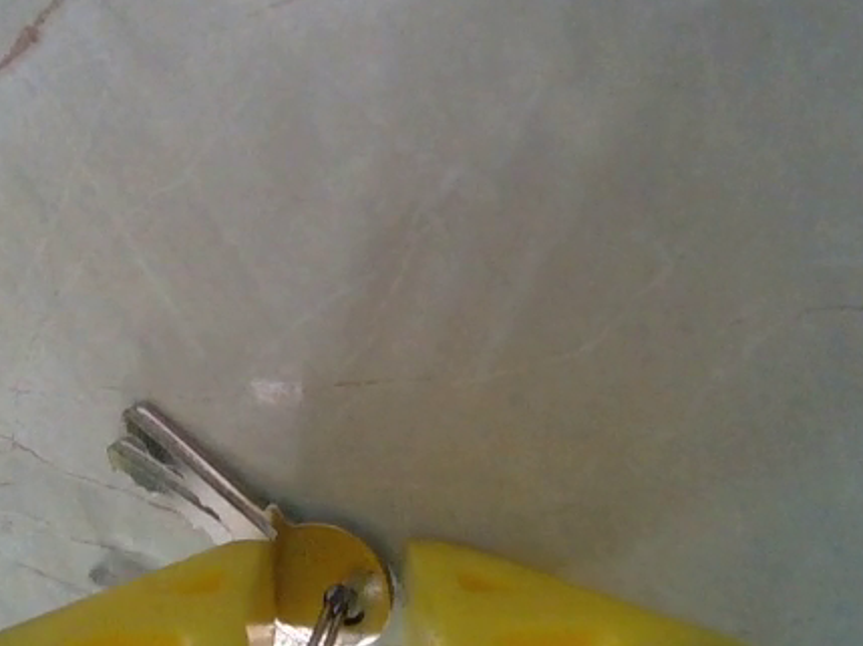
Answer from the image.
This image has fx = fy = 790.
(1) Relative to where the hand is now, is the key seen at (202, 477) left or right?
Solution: left
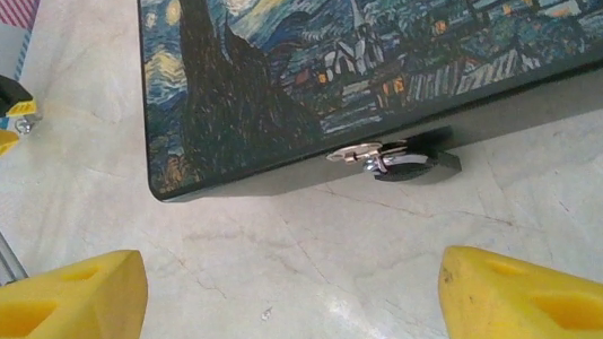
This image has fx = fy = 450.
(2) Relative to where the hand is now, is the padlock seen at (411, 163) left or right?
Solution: right
